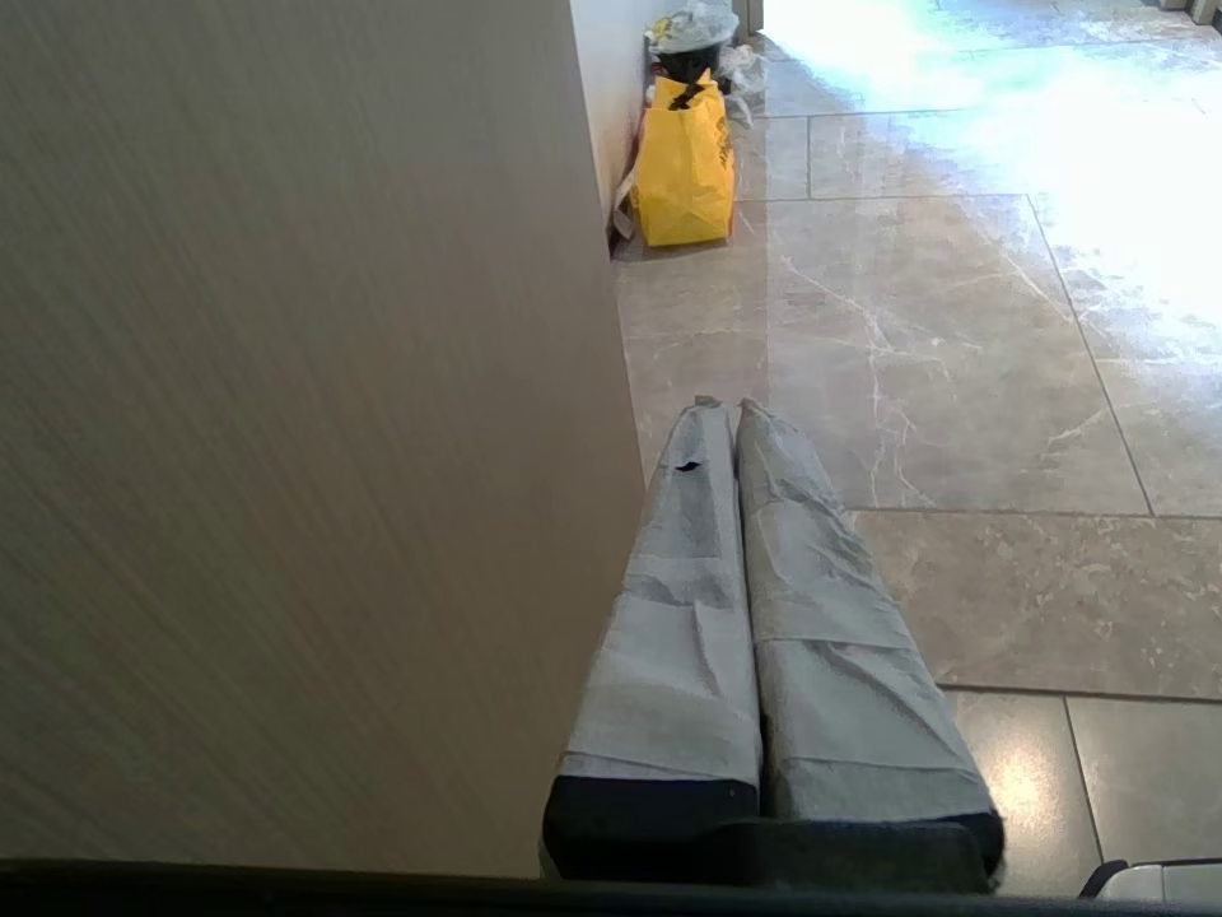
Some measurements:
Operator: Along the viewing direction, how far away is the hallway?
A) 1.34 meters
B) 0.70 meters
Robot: A
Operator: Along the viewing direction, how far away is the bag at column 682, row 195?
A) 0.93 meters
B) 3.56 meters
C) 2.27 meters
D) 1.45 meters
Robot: D
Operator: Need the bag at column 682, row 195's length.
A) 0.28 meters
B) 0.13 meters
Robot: A
